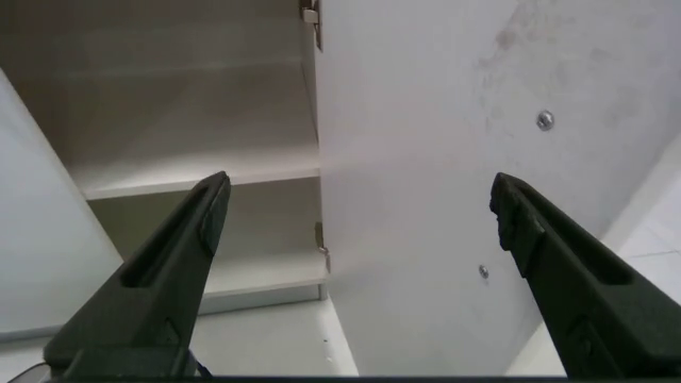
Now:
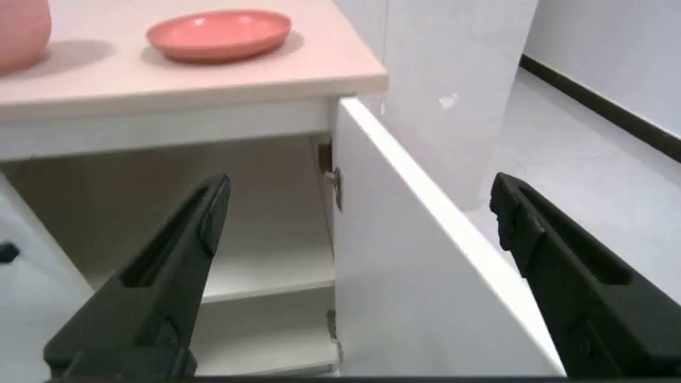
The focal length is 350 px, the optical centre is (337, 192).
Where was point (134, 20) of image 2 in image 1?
out of view
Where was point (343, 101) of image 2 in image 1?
out of view
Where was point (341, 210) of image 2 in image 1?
[321, 49]
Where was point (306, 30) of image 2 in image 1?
out of view
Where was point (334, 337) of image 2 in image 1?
[322, 247]
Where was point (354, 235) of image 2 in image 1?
[334, 65]
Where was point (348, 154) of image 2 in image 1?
out of view
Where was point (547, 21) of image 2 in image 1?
out of view
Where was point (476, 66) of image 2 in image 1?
out of view
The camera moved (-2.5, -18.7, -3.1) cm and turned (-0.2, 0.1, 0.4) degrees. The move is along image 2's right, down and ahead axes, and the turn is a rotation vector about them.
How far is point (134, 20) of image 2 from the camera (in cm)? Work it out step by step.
Match in image 1: out of view, so can't triangulate
Depth ≈ 54.2 cm
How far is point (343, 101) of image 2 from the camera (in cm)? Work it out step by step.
Match in image 1: out of view, so can't triangulate
Depth ≈ 34.2 cm
